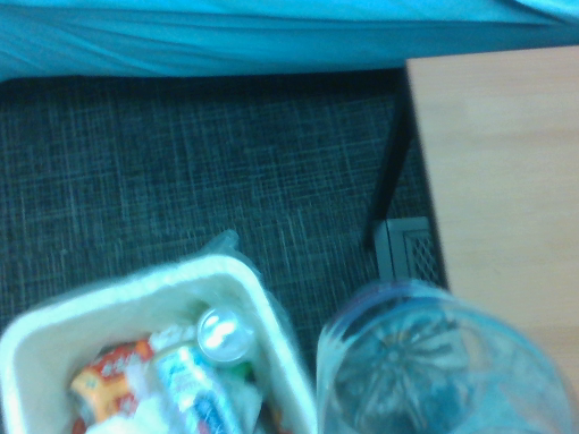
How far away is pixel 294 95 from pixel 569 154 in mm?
784

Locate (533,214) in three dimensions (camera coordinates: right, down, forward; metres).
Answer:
(0.176, -0.002, 0.498)

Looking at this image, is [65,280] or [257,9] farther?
[65,280]

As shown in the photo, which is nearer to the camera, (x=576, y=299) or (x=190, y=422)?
(x=576, y=299)

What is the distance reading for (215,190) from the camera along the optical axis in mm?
1196

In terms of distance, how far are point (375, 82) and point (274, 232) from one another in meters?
0.343

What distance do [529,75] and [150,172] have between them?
0.804m

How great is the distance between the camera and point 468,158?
0.514m

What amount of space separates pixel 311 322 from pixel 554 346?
0.660m

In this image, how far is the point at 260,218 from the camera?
3.849 feet

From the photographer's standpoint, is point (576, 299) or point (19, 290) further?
point (19, 290)

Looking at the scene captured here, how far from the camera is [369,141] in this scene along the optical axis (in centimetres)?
121.9

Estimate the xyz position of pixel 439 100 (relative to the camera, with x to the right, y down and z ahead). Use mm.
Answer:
(116, -90, 532)

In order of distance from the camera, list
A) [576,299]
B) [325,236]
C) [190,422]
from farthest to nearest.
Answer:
[325,236]
[190,422]
[576,299]

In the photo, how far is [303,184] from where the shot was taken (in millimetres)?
1192

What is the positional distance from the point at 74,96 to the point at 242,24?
535 millimetres

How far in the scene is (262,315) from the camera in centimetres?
67.3

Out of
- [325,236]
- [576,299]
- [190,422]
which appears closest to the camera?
[576,299]

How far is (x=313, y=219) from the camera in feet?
3.832

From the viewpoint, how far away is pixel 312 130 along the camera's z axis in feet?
4.025

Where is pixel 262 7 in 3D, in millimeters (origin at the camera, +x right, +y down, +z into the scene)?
(-31, -247, 818)

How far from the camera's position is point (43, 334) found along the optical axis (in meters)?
0.677

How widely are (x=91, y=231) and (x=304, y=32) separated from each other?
1.782 ft
